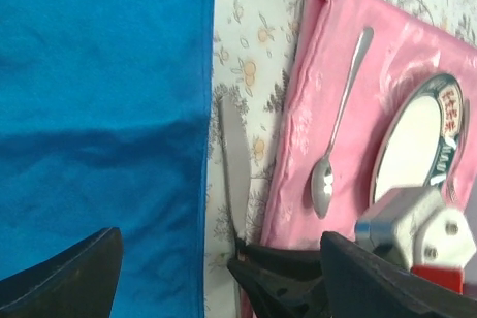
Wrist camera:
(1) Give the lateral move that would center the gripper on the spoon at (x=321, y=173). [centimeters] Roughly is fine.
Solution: Right 9 cm.
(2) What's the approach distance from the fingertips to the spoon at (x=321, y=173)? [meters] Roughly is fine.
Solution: 0.16 m.
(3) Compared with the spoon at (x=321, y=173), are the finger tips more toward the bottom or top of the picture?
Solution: Bottom.
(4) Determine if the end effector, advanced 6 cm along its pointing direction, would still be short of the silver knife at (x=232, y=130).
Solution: Yes.
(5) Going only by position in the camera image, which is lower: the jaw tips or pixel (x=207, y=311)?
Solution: Pixel (x=207, y=311).
